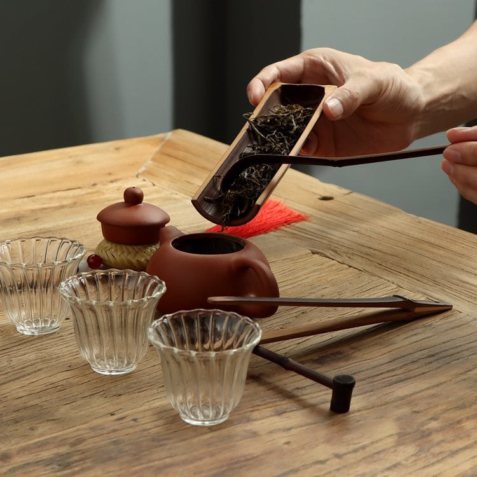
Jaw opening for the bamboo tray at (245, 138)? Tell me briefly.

Maybe 2 inches.

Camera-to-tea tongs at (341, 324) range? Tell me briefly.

Estimated at 27 inches.

